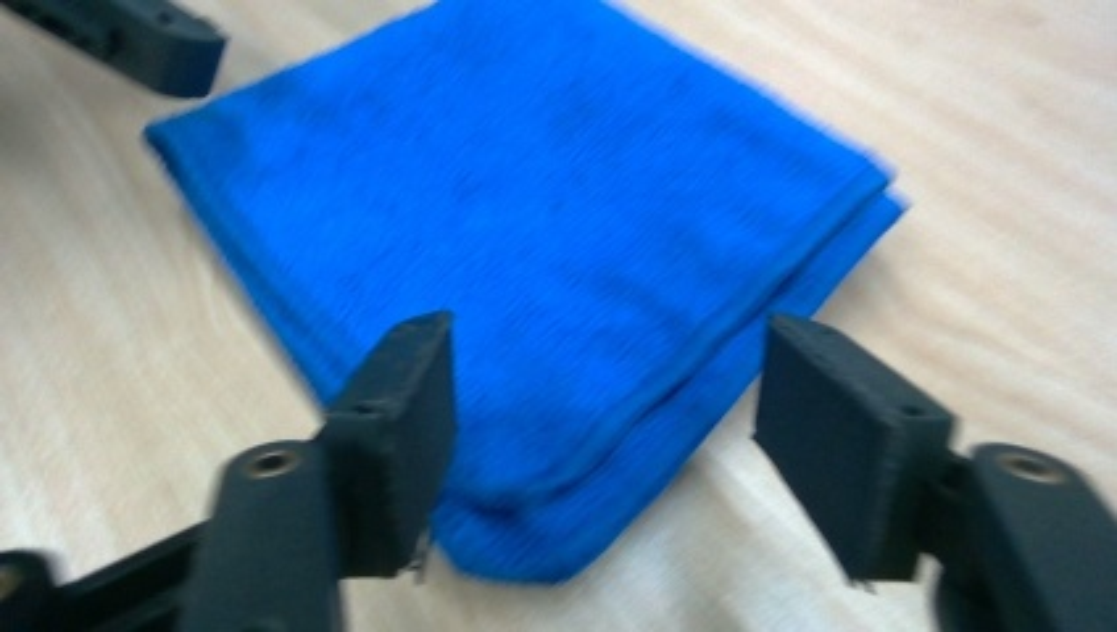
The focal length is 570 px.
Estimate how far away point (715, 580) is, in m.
0.12
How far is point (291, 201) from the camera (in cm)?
15.5
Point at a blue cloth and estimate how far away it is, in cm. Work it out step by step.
Pixel: (507, 167)
Edges: (315, 390), (707, 66)
Apparent size = √((707 - 315)² + (390 - 66)²) = 509 px
True size ≈ 13.7 cm
Distance = focal length × true size / apparent size = 570 × 13.7 / 509 = 15.3 cm
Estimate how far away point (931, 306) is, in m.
0.15
